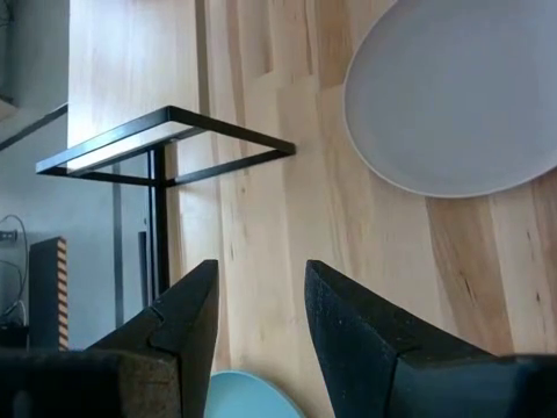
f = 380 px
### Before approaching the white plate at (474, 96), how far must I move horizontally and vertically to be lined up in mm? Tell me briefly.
Roughly 184 mm right and 40 mm up.

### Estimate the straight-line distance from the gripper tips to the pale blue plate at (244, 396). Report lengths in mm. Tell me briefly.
About 351 mm straight-line.

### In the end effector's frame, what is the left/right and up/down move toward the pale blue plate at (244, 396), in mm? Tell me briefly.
Move 2 mm right and 274 mm down.

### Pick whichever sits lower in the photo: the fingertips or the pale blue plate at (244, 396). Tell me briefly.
The pale blue plate at (244, 396) is lower in the photo.

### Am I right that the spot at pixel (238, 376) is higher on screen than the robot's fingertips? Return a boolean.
False.

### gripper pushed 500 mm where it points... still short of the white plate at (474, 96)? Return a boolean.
False

